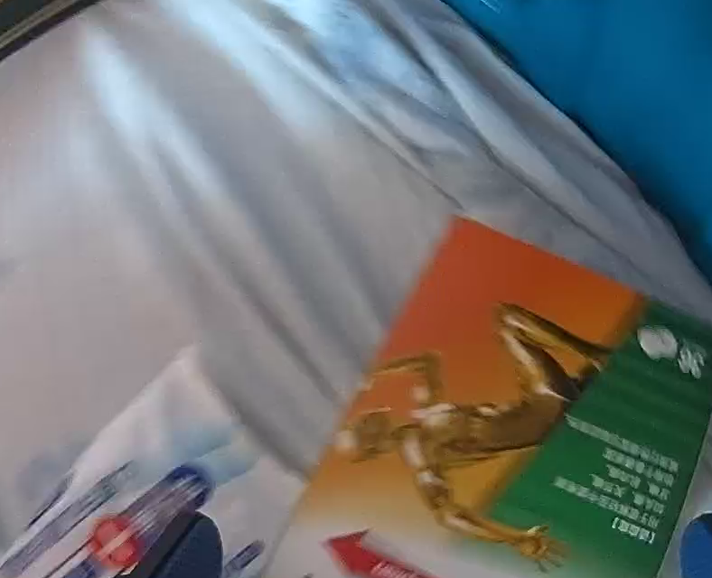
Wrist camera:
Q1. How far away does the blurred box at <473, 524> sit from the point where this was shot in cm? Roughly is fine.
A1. 13cm

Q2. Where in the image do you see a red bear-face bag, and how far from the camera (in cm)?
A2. red bear-face bag not found

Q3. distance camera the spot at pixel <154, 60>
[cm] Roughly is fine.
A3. 25cm

